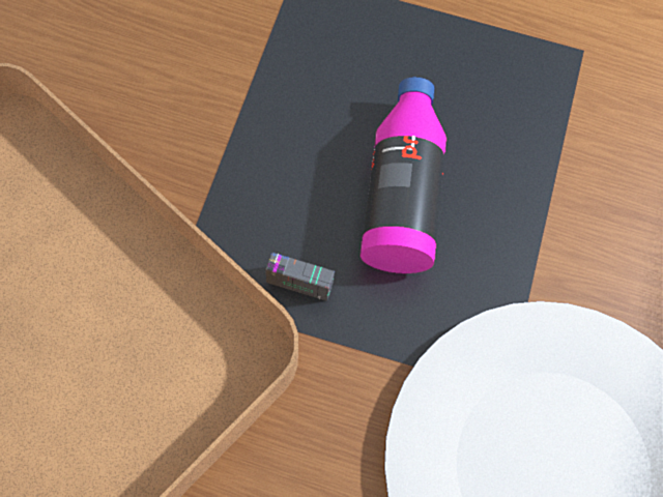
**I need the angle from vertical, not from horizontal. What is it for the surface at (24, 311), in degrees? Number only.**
90

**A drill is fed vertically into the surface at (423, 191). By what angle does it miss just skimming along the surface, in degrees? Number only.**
64

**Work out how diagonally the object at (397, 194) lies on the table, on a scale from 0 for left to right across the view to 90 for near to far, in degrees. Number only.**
82

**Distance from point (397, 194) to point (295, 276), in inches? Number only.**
4.0

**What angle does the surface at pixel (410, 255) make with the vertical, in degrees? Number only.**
0

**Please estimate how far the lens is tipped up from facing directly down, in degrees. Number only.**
22

